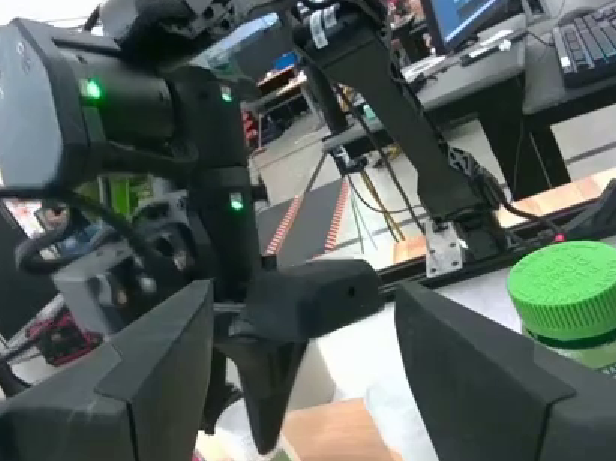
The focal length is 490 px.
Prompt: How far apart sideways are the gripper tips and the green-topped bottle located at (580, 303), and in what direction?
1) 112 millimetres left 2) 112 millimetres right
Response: 2)

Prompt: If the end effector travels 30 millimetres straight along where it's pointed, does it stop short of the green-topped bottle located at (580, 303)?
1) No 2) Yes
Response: 2)

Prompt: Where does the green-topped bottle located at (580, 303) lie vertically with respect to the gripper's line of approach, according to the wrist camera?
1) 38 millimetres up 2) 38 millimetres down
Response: 2)

